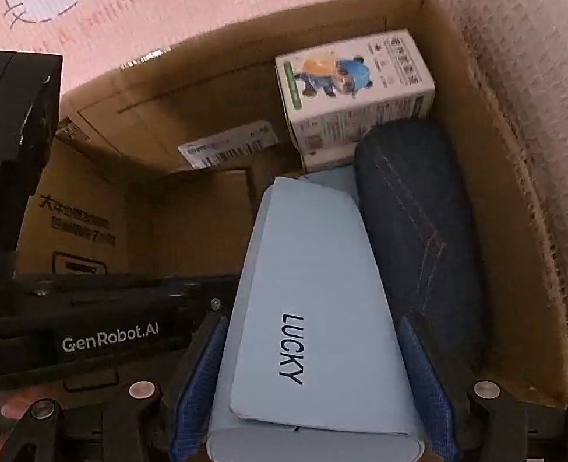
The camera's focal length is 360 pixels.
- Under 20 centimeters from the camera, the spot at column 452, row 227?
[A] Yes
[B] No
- A
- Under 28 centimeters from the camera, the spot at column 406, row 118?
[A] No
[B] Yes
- B
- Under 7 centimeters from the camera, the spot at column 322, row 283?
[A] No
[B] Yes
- A
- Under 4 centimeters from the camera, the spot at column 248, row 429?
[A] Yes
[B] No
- B
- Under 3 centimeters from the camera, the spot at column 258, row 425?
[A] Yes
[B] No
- B
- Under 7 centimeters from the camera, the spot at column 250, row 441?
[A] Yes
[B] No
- B
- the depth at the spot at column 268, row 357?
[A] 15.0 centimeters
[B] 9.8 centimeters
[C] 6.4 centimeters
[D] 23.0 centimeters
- B
